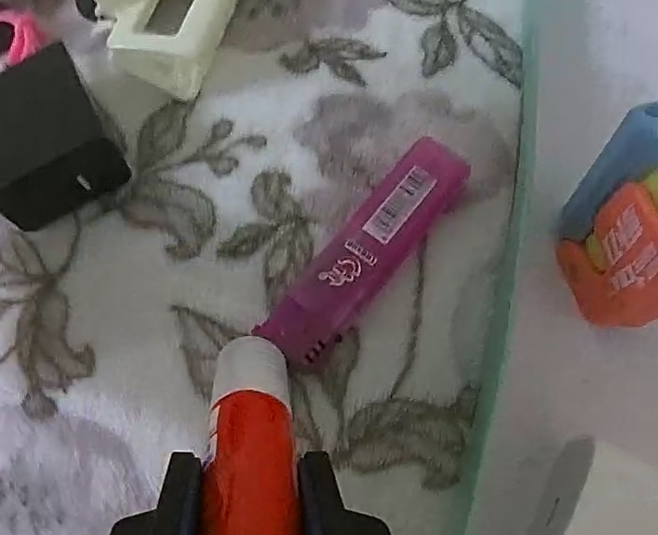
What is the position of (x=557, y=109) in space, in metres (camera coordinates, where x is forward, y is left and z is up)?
(0.183, -0.080, 0.055)

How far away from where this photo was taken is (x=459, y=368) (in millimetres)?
158

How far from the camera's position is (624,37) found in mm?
195

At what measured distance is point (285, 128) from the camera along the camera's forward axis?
0.185 m

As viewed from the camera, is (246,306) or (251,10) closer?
(246,306)

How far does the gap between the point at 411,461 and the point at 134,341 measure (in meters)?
0.088

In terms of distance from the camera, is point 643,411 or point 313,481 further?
point 643,411

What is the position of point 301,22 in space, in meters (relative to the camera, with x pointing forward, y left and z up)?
(0.201, 0.008, 0.092)

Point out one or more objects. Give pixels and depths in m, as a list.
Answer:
- purple box (362, 248): 0.159 m
- black box (45, 138): 0.152 m
- white charger (614, 528): 0.114 m

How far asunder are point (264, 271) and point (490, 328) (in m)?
0.068

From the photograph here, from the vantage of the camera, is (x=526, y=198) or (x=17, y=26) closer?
(x=526, y=198)

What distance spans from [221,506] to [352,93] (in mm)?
140

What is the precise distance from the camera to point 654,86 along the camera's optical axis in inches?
7.38

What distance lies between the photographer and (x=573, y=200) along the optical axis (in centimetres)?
15.1

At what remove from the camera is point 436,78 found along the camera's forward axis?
191 mm

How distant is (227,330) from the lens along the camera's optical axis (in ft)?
0.535

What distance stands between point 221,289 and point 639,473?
126 millimetres

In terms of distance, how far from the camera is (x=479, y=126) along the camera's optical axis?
0.184m
